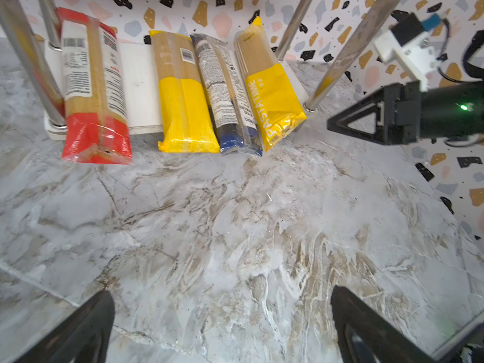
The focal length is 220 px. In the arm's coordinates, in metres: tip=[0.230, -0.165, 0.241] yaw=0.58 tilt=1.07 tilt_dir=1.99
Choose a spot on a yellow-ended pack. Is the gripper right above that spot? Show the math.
Yellow-ended pack: pixel (186, 109)
Spot straight below the gripper: (170, 323)
Error right in the image ≈ -0.016 m, after correcting for the viewing angle (in raw pixels, the point is right of the landing spot)
Error up in the image ≈ 0.259 m
Image right, in the arm's axes = (cos(yaw), sin(yaw)) = (cos(0.58), sin(0.58)) = (0.836, 0.548)
Image up, in the arm's axes = (-sin(yaw), cos(yaw)) = (-0.548, 0.836)
Move = error right · image right + error up · image up = -0.016 · (0.836, 0.548) + 0.259 · (-0.548, 0.836) = (-0.155, 0.208) m
Goal = tip + move = (0.230, -0.165) + (-0.155, 0.208) = (0.075, 0.043) m
Distance to move = √((-0.155)² + 0.208²) = 0.259 m
Lined up (within 0.02 m)? 0.259 ≥ 0.02, so no
